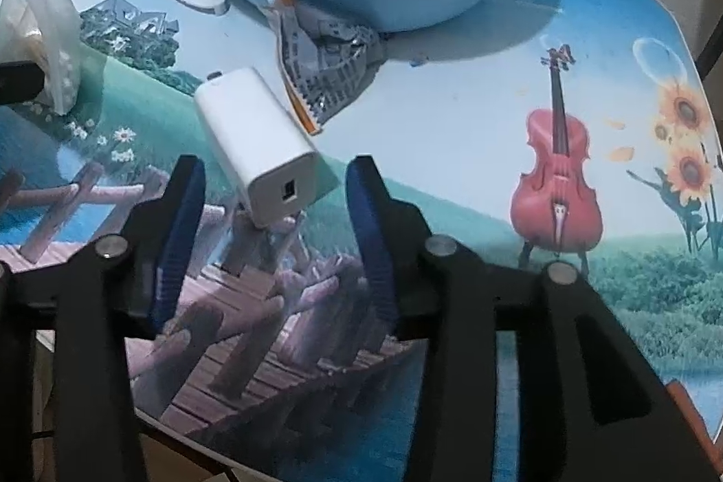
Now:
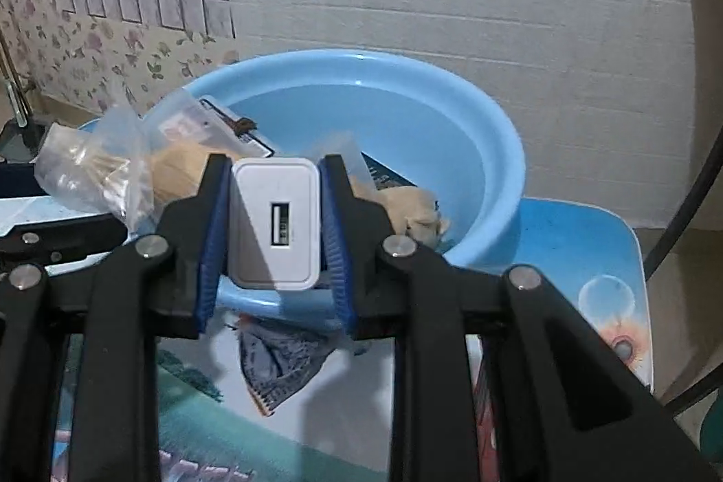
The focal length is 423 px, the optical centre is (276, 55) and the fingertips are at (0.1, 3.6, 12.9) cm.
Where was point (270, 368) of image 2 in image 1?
[319, 60]
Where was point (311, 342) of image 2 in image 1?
[366, 28]
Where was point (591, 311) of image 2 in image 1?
[647, 66]
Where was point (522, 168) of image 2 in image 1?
out of view
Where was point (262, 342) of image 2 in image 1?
[305, 32]
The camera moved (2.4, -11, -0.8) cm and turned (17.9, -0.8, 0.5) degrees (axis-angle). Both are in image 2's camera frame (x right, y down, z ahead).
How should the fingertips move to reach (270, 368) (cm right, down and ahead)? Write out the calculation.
Match in image 1: (319, 60)
Lens distortion: too large to triangulate
Depth ≈ 18.0 cm
Right of the camera ≈ -0.3 cm
Down from the camera ≈ 16.6 cm
Offset = (right, down, depth) - fingertips = (-0.3, 16.6, 18.0) - (0.1, 3.6, 12.9) = (-0.4, 13.0, 5.1) cm
Would the fingertips close on that exact spot? no
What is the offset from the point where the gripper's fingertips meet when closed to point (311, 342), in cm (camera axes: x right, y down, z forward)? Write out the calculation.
Match in image 1: (366, 28)
Lens distortion: too large to triangulate
Depth ≈ 19.2 cm
Right of the camera ≈ 1.9 cm
Down from the camera ≈ 15.6 cm
Offset = (right, down, depth) - fingertips = (1.9, 15.6, 19.2) - (0.1, 3.6, 12.9) = (1.8, 12.0, 6.3) cm
Would the fingertips close on that exact spot? no
